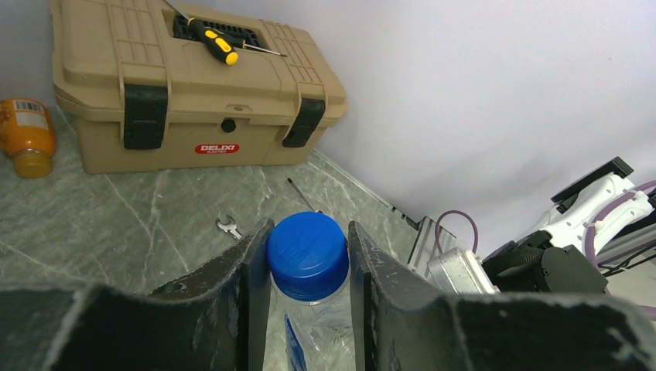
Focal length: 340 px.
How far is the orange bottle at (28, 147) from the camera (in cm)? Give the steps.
True size ≈ 12.2 cm
Edges: (28, 99), (28, 178)
Apparent size = 178 - 99 = 79 px
Distance = focal length · true size / apparent size = 340 · 12.2 / 79 = 52.5 cm
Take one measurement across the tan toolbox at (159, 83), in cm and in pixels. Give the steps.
True size ≈ 42.6 cm
Edges: (54, 88), (335, 75)
Apparent size = √((335 - 54)² + (88 - 75)²) = 281 px
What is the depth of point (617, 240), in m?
0.644
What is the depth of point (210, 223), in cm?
57.6
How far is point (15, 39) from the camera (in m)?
0.481
